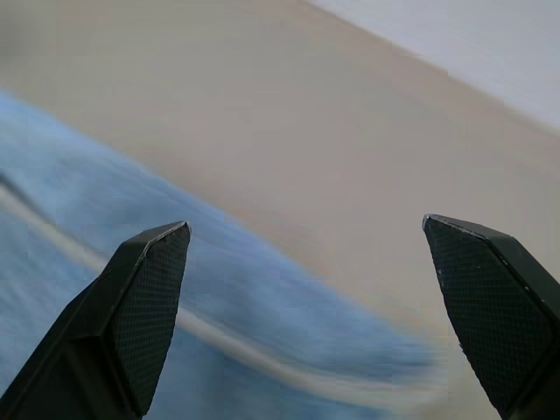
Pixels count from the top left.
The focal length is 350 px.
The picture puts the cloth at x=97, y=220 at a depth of 16.9 centimeters.
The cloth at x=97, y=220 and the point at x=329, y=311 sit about 12.0 centimeters from each other.
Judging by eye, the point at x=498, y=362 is 7.1 centimeters from the camera.
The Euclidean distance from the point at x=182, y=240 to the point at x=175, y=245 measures 0.7 centimeters.
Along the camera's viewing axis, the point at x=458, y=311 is 8.6 centimeters out.
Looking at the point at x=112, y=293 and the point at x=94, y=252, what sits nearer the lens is the point at x=112, y=293.
